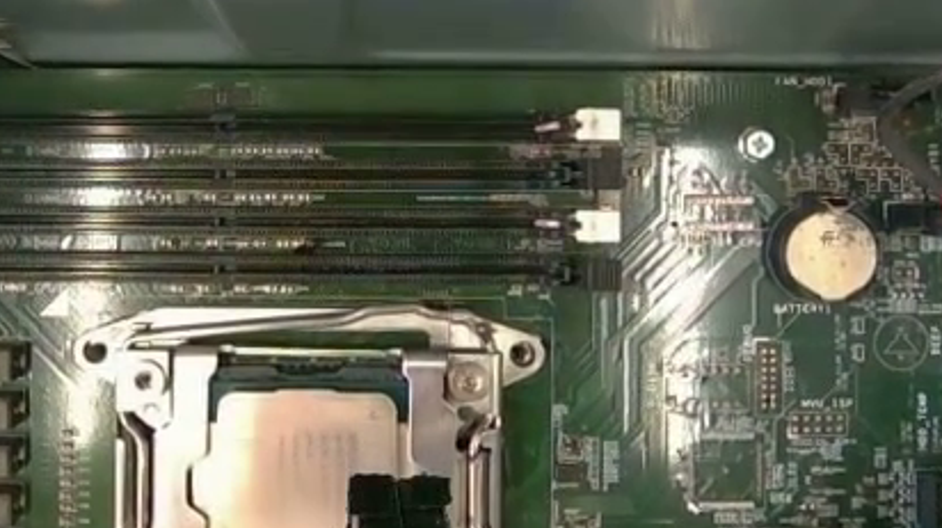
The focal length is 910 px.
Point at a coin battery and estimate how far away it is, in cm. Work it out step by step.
Pixel: (824, 257)
Opposite edges: (767, 236), (878, 263)
Apparent span = √((878 − 767)² + (263 − 236)²) = 114 px
True span ≈ 2.4 cm
Depth = focal length × true span ÷ apparent span = 910 × 2.4 ÷ 114 = 19.2 cm
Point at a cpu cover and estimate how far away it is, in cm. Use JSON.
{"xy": [152, 414], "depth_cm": 19.8}
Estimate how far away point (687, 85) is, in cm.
20.1
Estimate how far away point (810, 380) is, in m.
0.200
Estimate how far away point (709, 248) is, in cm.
20.0
